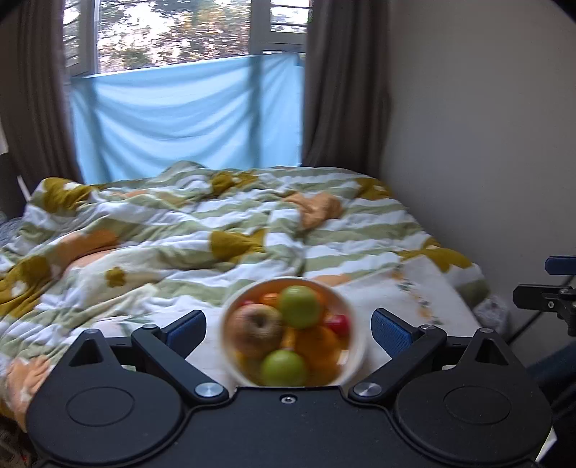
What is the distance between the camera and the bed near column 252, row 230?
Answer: Its depth is about 86.1 cm.
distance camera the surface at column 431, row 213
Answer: The depth is 104.0 cm.
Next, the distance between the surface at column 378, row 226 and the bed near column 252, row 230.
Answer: Estimated: 43.1 cm.
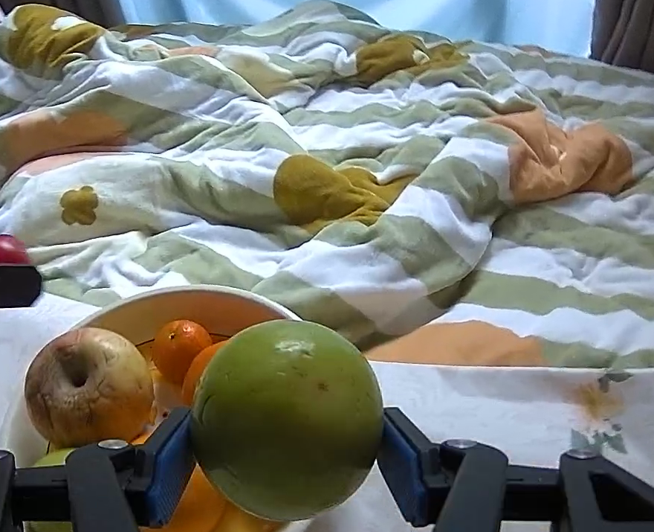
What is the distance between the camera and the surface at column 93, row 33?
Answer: Its depth is about 94.4 cm.
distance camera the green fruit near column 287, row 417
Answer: The depth is 11.0 cm.
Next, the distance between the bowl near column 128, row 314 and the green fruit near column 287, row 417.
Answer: Estimated: 25.2 cm.
